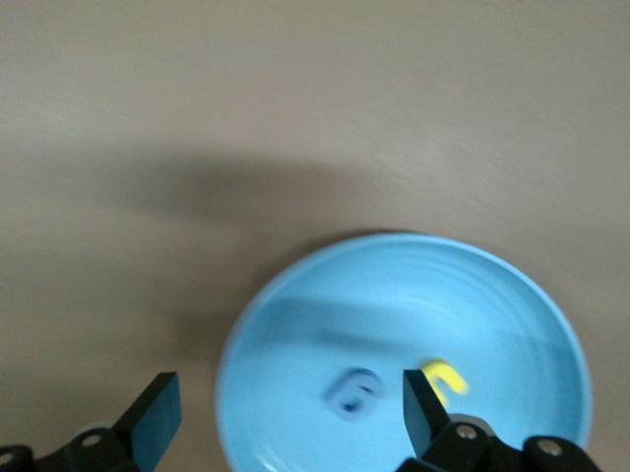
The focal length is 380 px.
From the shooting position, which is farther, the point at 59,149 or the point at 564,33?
the point at 59,149

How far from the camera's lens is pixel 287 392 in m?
0.224

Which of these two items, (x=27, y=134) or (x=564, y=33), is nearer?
(x=564, y=33)

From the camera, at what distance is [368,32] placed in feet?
0.649

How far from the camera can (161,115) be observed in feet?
0.687

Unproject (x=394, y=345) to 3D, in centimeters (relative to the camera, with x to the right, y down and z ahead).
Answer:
(4.4, 6.2, 21.8)

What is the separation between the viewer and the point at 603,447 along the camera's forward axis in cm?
22.6

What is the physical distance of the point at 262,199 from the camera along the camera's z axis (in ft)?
0.701

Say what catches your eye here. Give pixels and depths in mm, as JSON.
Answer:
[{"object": "blue plate", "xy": [394, 245], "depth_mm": 195}]

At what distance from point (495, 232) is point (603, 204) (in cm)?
5.9

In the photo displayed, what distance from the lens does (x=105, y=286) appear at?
22.6 cm

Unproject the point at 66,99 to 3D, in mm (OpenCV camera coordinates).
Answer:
(-140, -77, 210)

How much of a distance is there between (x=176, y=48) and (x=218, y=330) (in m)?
0.160

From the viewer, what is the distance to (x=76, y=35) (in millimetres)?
205

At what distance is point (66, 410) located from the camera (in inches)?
9.45

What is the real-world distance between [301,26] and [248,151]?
71mm

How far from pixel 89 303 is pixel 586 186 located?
0.959 feet
